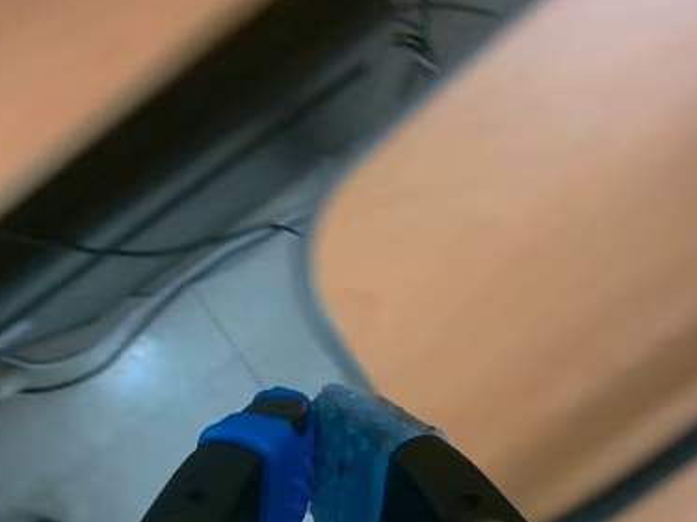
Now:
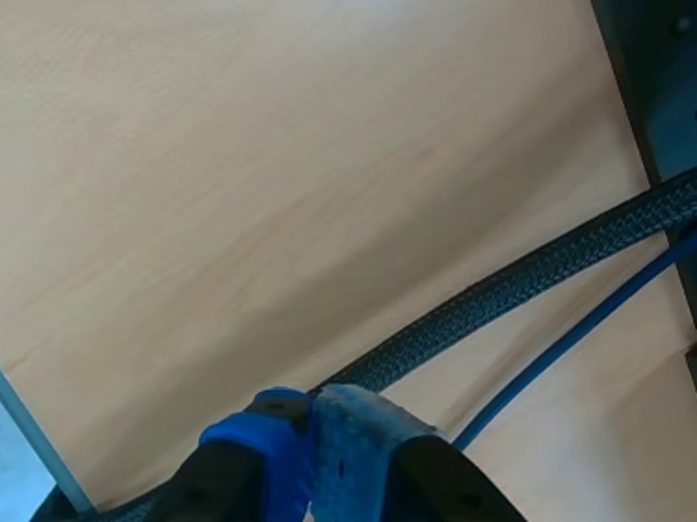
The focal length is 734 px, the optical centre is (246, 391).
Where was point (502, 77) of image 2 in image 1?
out of view
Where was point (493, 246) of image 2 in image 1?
out of view
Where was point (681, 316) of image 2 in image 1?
out of view
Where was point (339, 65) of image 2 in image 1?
[683, 160]
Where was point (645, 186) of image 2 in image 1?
out of view
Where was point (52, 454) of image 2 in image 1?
hidden
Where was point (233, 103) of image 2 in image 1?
[593, 200]
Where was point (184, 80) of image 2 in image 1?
[552, 187]
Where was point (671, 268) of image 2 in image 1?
out of view
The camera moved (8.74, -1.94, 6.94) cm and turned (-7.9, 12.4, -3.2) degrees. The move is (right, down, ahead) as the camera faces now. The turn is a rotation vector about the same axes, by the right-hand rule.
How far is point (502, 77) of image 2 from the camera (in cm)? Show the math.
Match in image 1: out of view, so can't triangulate
Estimated depth ≈ 24.6 cm
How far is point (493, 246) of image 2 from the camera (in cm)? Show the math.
Match in image 1: out of view, so can't triangulate
Estimated depth ≈ 26.5 cm
